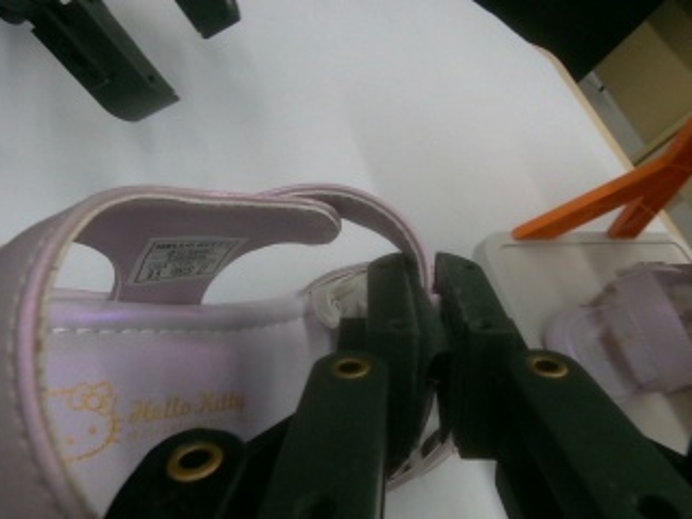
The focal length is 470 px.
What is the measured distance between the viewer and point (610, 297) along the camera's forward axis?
23.8 centimetres

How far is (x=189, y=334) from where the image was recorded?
0.465 ft

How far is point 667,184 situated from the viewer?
10.87 inches

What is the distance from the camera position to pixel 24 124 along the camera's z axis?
0.626ft

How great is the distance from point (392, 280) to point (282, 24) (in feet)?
0.866

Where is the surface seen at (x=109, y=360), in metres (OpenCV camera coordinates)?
(-0.054, 0.023, 0.110)

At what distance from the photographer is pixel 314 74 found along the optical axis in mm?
294

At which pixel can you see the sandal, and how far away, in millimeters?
(137, 357), 118 millimeters

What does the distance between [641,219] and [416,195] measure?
6.79 inches

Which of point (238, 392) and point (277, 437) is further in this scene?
point (238, 392)

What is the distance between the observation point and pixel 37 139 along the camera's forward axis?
0.190 m

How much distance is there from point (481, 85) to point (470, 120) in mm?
63

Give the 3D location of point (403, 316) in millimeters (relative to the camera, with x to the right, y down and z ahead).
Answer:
(10, 10, 83)

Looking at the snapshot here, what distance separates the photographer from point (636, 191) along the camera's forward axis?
269 millimetres

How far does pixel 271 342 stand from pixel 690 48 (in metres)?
1.871

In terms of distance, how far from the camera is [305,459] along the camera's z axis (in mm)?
53

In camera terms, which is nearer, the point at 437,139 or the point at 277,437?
the point at 277,437
